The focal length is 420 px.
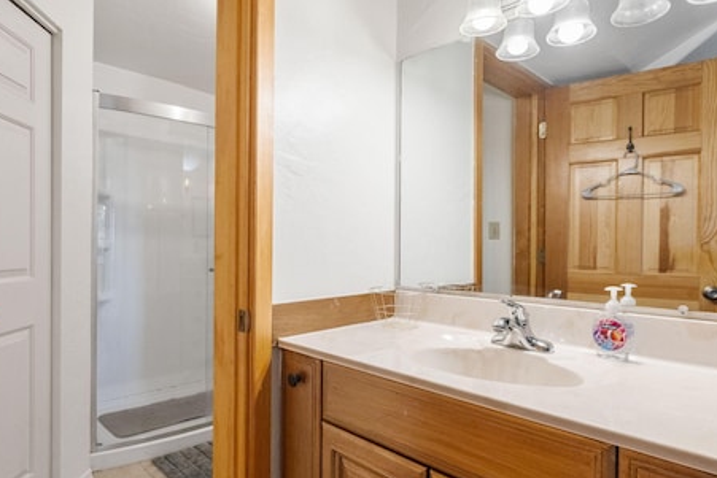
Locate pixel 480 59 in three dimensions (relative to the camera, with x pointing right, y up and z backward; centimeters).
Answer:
(39, 59, -149)

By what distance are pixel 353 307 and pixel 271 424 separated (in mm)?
452

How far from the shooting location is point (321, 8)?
1.34 meters

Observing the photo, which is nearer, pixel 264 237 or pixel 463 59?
pixel 264 237

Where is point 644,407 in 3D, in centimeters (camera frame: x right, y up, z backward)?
(46, -28, -75)

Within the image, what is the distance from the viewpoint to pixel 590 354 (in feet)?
3.66

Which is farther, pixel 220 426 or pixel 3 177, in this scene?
pixel 3 177

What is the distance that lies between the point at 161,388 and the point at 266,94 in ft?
7.42

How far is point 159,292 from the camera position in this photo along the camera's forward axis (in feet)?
8.71

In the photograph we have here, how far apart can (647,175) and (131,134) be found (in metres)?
2.46

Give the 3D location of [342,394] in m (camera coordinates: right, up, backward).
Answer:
(-0.04, -0.37, -0.98)

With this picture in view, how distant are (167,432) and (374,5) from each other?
2.28 m

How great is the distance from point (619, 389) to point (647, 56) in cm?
87

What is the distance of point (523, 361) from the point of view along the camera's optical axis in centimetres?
113

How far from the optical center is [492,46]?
1469mm

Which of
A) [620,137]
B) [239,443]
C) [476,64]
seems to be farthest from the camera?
[476,64]

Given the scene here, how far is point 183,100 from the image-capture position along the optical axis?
10.0ft

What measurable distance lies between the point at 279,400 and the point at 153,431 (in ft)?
5.02

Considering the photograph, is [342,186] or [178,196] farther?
[178,196]

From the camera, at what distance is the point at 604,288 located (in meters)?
1.22

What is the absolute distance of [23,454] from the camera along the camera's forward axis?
4.60 ft

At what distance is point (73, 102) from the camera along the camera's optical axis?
1689mm

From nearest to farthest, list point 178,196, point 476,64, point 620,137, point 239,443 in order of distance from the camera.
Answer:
point 239,443
point 620,137
point 476,64
point 178,196
